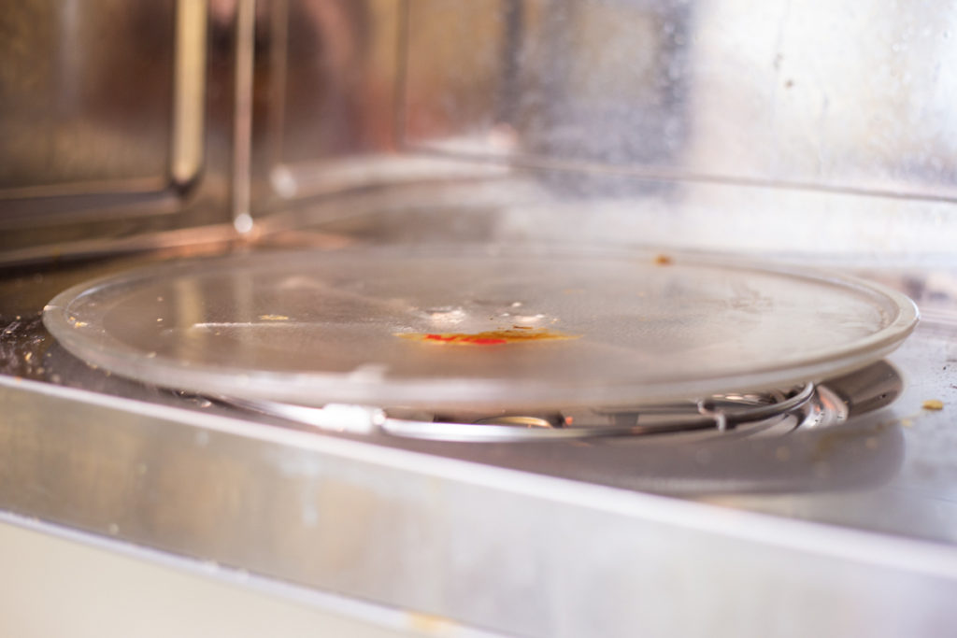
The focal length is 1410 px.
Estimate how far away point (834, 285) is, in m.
0.508
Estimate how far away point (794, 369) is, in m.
0.373
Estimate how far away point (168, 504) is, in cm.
38.4
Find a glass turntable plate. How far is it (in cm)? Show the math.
Pixel: (473, 329)
Opposite edges: (44, 316), (915, 322)
Apparent span = sqrt((915 - 44)^2 + (322 - 316)^2) = 871 px
Real span: about 27.0 cm
Distance = focal length * real span / apparent span = 1410 * 27.0 / 871 = 43.7 cm
